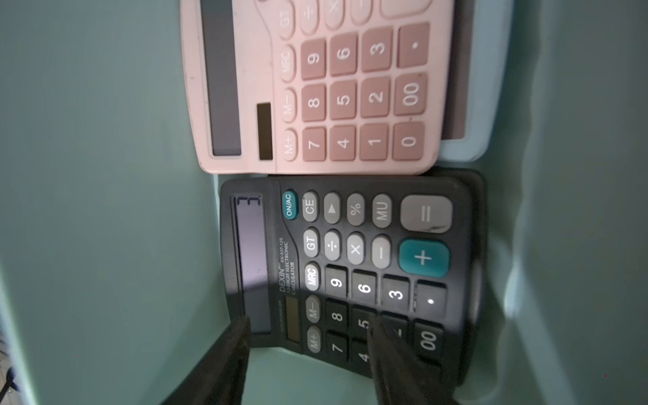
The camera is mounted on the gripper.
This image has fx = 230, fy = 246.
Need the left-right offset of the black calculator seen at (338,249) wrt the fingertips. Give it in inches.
right by 0.6 inches
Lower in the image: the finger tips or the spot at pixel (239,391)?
the spot at pixel (239,391)
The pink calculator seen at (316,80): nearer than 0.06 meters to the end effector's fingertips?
no
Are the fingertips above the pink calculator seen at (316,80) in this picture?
no
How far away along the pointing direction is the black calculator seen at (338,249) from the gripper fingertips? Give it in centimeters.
4.4 centimeters
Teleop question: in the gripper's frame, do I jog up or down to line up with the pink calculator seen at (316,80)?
up
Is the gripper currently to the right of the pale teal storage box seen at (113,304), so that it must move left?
yes
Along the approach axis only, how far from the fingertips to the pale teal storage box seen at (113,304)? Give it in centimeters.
1.3 centimeters
